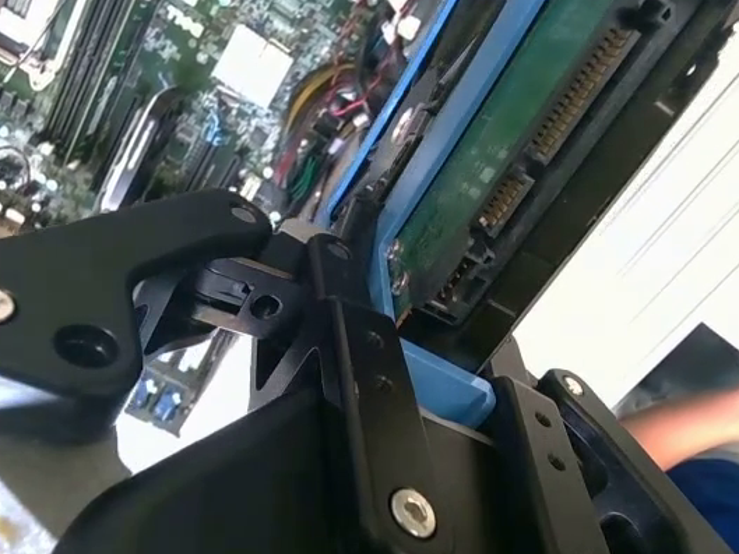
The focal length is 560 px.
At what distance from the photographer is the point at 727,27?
94 millimetres

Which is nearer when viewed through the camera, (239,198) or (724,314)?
(239,198)

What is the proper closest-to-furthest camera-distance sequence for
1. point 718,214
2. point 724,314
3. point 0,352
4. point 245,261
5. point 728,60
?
1. point 0,352
2. point 245,261
3. point 728,60
4. point 718,214
5. point 724,314

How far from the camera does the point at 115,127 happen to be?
1.373 ft

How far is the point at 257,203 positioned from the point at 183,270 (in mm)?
352

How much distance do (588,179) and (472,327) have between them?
0.038 meters

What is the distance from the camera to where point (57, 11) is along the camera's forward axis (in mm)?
384

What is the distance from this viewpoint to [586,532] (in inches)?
3.12

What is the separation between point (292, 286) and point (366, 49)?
0.291m

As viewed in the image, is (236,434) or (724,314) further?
(724,314)

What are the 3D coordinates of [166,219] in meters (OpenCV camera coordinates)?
(-0.035, -0.010, 0.097)

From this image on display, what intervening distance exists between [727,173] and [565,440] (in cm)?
46.3

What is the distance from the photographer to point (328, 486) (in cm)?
7.2

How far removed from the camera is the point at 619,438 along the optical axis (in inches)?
4.30

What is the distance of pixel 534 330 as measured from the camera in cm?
52.8

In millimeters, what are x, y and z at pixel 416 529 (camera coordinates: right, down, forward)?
(6, 29, 65)

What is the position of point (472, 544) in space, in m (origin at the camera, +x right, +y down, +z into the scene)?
(0.014, 0.037, 0.077)

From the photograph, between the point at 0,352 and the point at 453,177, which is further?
the point at 453,177

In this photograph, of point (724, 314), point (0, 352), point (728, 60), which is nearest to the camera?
point (0, 352)

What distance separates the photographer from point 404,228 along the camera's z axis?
140 millimetres

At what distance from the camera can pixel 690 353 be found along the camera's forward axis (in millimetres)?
888

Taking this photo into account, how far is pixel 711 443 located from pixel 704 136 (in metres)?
0.453

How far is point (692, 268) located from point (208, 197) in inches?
20.09
